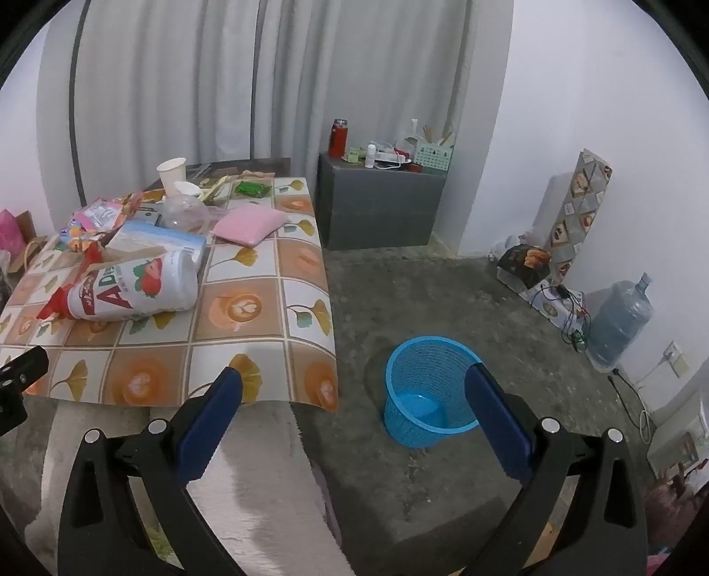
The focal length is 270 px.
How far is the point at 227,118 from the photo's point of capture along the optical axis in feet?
2.98

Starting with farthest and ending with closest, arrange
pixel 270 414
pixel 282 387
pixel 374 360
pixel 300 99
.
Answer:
pixel 300 99
pixel 374 360
pixel 270 414
pixel 282 387

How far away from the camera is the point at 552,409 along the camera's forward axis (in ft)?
2.30

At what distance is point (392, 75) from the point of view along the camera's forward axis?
1044mm

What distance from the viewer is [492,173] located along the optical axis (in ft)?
3.65

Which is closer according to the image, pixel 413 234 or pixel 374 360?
pixel 374 360

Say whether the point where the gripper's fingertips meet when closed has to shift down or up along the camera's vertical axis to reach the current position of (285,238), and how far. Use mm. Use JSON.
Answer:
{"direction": "up", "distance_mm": 121}

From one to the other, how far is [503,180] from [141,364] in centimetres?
150.6

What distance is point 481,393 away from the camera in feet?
0.29

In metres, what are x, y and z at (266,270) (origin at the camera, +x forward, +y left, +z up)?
(0.341, 0.110, 0.029)

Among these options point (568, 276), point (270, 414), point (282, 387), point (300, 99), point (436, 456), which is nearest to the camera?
point (282, 387)

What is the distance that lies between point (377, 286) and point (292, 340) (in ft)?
2.88

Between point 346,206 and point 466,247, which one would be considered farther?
point 466,247

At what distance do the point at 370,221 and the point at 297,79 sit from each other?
748 millimetres

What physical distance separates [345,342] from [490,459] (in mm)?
584

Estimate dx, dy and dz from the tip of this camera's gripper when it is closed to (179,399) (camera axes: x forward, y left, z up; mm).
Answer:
(60, 150, -56)

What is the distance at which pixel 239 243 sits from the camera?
1.215 ft

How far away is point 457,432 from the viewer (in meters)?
0.45

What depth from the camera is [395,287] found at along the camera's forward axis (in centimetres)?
112.7

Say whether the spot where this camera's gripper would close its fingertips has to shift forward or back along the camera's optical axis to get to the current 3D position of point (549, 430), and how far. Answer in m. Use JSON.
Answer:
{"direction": "back", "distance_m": 0.072}

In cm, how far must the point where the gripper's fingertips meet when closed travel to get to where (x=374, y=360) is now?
72.9

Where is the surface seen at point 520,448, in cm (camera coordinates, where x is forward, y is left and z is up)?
(5.9, -4.9, -4.5)

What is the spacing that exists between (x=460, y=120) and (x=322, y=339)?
141.4cm

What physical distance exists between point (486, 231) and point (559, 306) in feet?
1.89

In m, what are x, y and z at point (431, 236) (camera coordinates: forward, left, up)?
(1.516, -0.463, 0.326)

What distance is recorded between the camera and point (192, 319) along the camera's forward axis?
10.27 inches

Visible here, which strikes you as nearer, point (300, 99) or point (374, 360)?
point (374, 360)
